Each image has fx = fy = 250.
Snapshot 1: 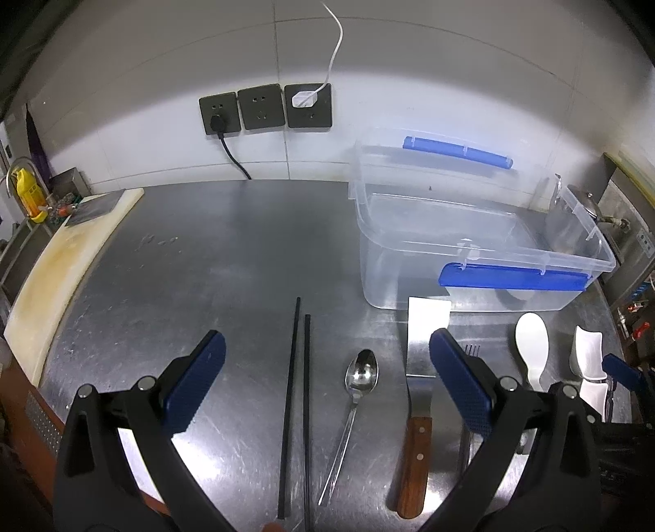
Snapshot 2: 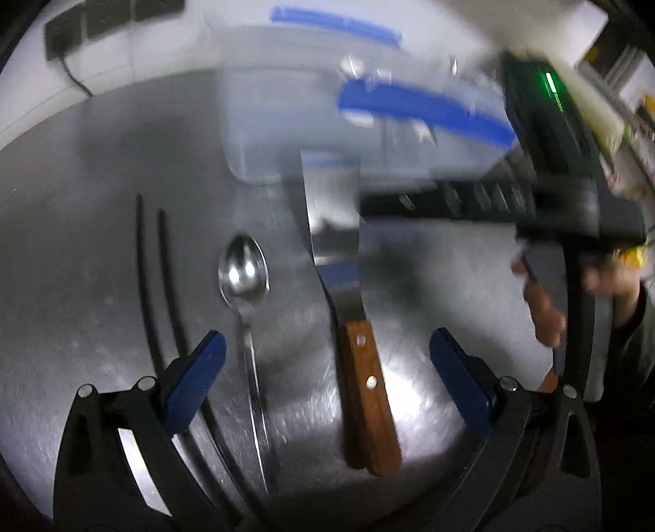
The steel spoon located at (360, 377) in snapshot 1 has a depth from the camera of 26.7 centimeters.
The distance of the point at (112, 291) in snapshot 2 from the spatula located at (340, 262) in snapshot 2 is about 22.0 centimeters.
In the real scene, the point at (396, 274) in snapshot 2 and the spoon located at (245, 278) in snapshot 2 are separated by 14.7 centimeters, point to point.
